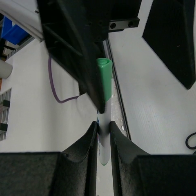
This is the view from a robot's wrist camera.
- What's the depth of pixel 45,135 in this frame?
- That's 533 millimeters.
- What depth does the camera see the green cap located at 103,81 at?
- Somewhere near 107 millimeters.
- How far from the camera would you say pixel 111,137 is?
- Roughly 98 millimeters.
